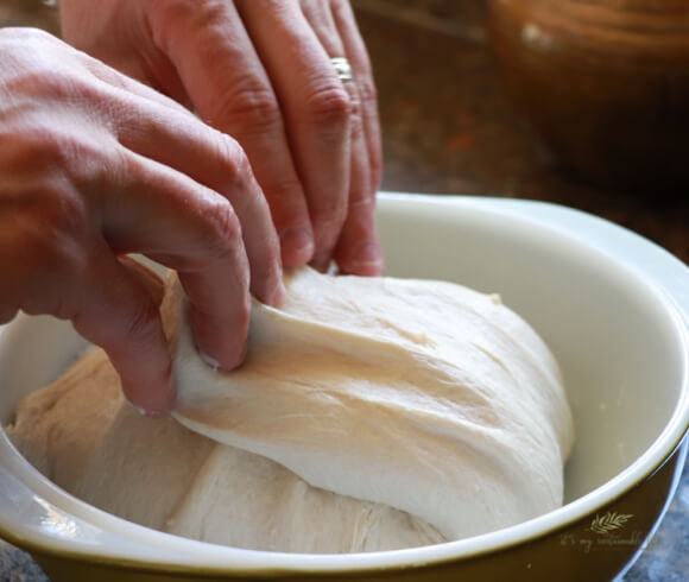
Compute the depth of the spot at pixel x=139, y=379 in camera coordinates. In m, please. Leave out the unit.
0.451
Compute the depth of the dough @ x=322, y=425 in camera coordinates. In m, please. Leave out the unit.
0.468
Compute the depth of the spot at pixel x=138, y=120 in camera coordinates. In m, please. Leave out the unit.
0.416
Compute the depth of the spot at pixel x=291, y=293 in camera coordinates. In m, please. Leave out the unit.
0.518
Compute the depth of the spot at pixel x=160, y=489 in camera coordinates. In m, please. Leave out the unit.
0.484
How far do you reckon the spot at pixel x=138, y=120 is from the dough @ x=322, y=425? In m, please. Leave out the unit.
0.128
